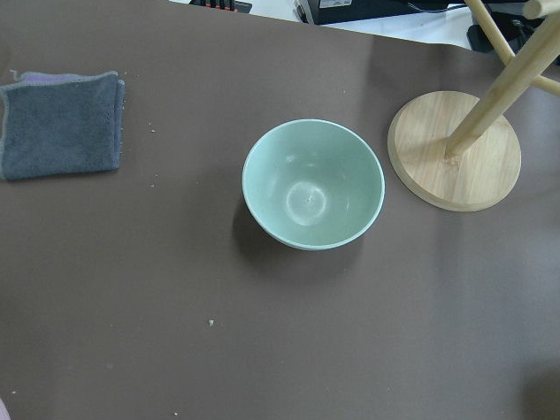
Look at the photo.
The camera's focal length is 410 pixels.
(1) Which is closer: the point at (88, 21), the point at (536, 41)?
Solution: The point at (536, 41).
(2) So how far away from us is the point at (312, 392) in this picture (mm)?
Solution: 370 mm.
(3) How far do you reckon the point at (93, 219) is from the point at (110, 79) (mm)?
Solution: 165 mm.
